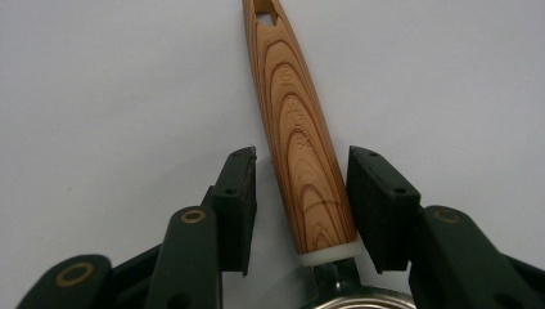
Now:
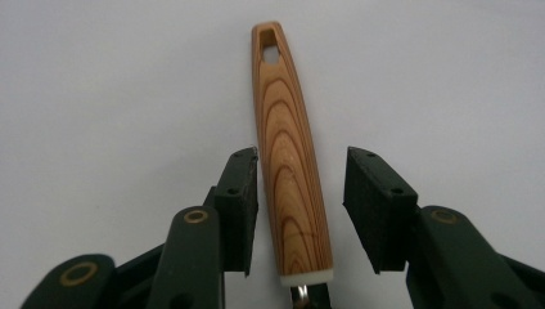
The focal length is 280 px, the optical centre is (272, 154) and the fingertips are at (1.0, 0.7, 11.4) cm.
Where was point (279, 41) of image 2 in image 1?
[275, 4]
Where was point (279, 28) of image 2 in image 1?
out of view
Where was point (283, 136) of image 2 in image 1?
[292, 99]
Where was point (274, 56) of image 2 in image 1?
[271, 20]
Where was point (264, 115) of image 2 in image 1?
[266, 79]
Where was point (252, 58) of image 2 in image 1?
[247, 32]
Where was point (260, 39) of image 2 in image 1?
[254, 3]
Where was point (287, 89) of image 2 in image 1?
[290, 51]
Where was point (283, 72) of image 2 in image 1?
[284, 34]
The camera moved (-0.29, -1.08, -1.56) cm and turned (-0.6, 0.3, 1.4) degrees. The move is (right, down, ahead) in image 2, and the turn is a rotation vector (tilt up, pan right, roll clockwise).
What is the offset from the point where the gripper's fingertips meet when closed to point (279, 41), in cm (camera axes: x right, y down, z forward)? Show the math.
Match in image 1: (275, 4)
Lens distortion: small
Corrected for the turn = (275, 4) rotated by (0.6, -0.3, -1.4) degrees = (270, 0)
Disparity in y = 0 - 41 = -41 px
Pixels from centre = 0 - 154 = -154 px
Depth = (focal length * move down - pixels from centre * move ahead) / disparity = (280 * (-1.08) - (-154) * (-1.56)) / (-41) = (-302.4 - 240.24) / (-41) = -542.64 / (-41) = 13.2 cm
Right of the camera = (x - centre x) * depth / focal length = (279 - 272) * 13.2 / 280 = 0.3 cm
Down from the camera = (y - centre y) * depth / focal length = (41 - 154) * 13.2 / 280 = -5.3 cm
Offset = (right, down, depth) - fingertips = (0.3, -5.3, 13.2) - (1.0, 0.7, 11.4) = (-0.7, -6.0, 1.8) cm
Between the fingers? no
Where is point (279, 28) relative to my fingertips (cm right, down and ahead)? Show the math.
Match in image 1: out of view, so can't triangulate
Depth ≈ 14.1 cm
Right of the camera = (x - centre x) * depth / focal length = (279 - 272) * 14.1 / 280 = 0.4 cm
Down from the camera = (y - centre y) * depth / focal length = (28 - 154) * 14.1 / 280 = -6.3 cm
Offset = (right, down, depth) - fingertips = (0.4, -6.3, 14.1) - (1.0, 0.7, 11.4) = (-0.6, -7.0, 2.7) cm
Between the fingers? no
